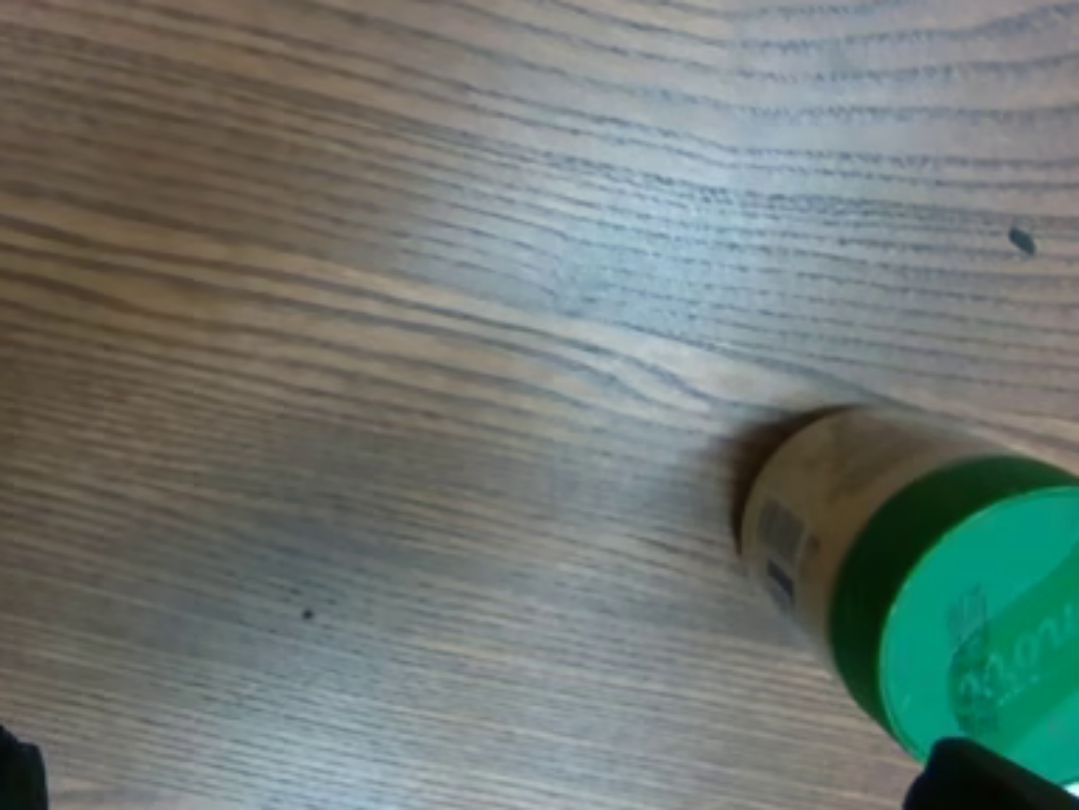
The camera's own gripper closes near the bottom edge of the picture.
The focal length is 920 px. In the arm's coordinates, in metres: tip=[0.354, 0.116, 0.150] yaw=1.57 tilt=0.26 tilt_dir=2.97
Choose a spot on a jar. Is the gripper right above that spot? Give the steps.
Jar: pixel (984, 583)
Where the gripper would land: (439, 461)
Gap right in the picture ≈ 0.103 m
Gap up in the picture ≈ -0.005 m
Picture right, in the arm's axes = (cos(yaw), sin(yaw)) = (cos(1.57), sin(1.57)) = (0.001, 1.000)
Picture up, in the arm's axes = (-sin(yaw), cos(yaw)) = (-1.000, 0.001)
Move = gap right · picture right + gap up · picture up = 0.103 · (0.001, 1.000) + (-0.005) · (-1.000, 0.001) = (0.005, 0.103) m
New position = tip + move = (0.354, 0.116) + (0.005, 0.103) = (0.359, 0.219) m
Length of the move = √(0.005² + 0.103²) = 0.103 m
Lined up (within 0.02 m)? 0.103 ≥ 0.02, so no
